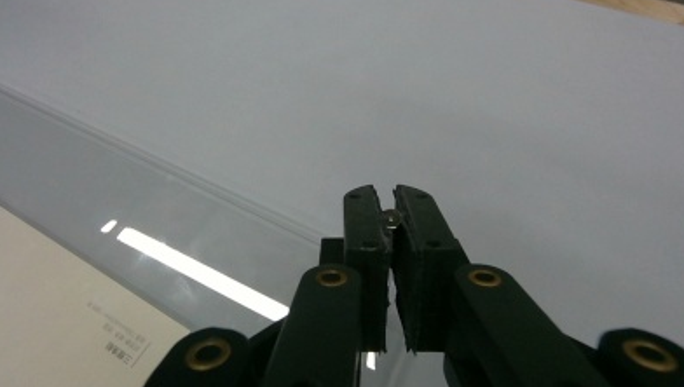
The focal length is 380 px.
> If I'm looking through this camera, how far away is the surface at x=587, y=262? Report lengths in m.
0.15 m
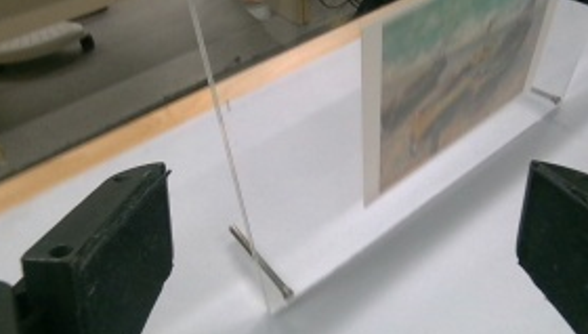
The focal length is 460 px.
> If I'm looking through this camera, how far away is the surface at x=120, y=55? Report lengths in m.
1.70 m
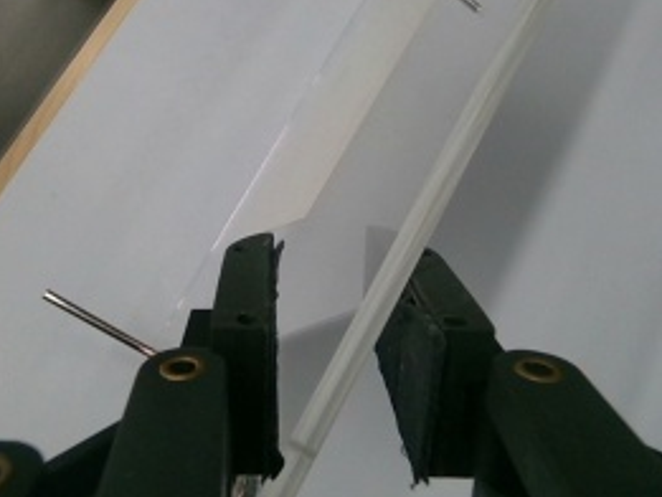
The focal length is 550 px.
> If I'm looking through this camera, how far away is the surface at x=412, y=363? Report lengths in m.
0.09 m
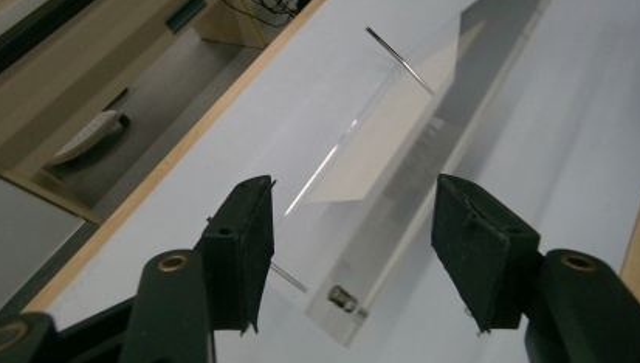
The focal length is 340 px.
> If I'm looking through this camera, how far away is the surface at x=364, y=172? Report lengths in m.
0.37 m
